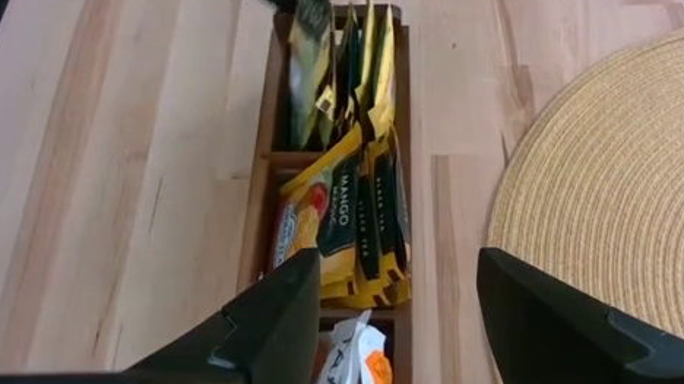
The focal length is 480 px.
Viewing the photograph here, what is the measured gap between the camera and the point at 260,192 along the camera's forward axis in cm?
22.2

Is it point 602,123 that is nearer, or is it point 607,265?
point 607,265

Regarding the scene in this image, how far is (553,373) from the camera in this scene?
0.239 feet

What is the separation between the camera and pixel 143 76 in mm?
333

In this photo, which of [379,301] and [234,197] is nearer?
[379,301]

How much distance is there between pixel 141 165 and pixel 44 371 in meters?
0.126

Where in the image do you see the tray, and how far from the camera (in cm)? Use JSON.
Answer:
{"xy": [268, 152], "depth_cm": 22.8}

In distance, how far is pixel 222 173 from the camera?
0.970ft

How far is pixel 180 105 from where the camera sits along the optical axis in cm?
31.9

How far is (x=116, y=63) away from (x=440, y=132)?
23.1 centimetres

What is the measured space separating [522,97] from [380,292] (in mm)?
176

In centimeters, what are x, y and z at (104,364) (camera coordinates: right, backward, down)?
(-12.6, -25.7, 9.2)

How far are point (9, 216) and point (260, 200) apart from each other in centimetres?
18.6

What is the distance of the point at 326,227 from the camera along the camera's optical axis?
0.194 m

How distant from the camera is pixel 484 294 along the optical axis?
10.0cm

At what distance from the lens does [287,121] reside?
235 mm

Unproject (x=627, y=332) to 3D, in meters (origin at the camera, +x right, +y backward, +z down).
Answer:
(0.041, -0.066, 0.020)

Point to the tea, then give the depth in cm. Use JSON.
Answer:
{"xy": [351, 218], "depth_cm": 18.8}
